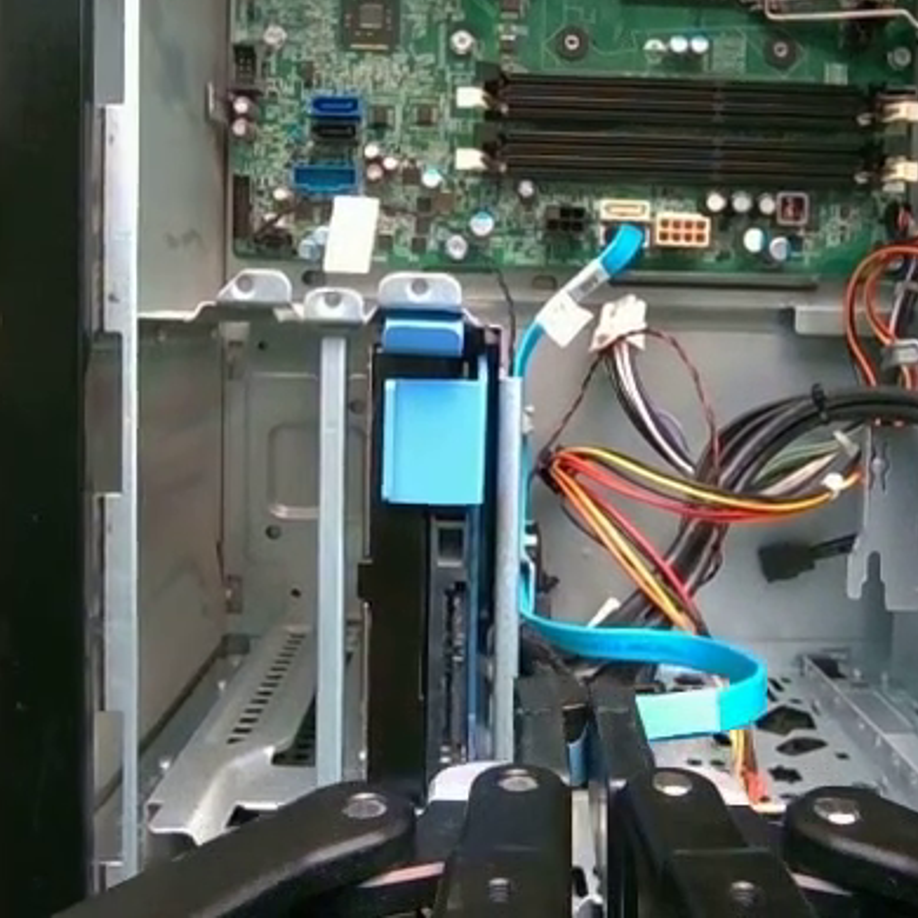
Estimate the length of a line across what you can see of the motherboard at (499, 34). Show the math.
Real size ≈ 24.0 cm
Edge pixels: (234, 34), (916, 34)
Apparent size = 916 - 234 = 682 px
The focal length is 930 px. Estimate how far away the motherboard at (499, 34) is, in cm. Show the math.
Distance = focal length × real size / apparent size = 930 × 24.0 / 682 = 32.7 cm
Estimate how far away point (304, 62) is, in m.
0.32
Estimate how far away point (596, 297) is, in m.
0.34
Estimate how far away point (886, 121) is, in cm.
31.8
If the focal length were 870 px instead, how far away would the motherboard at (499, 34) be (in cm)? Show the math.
Distance = focal length × real size / apparent size = 870 × 24.0 / 682 = 30.6 cm
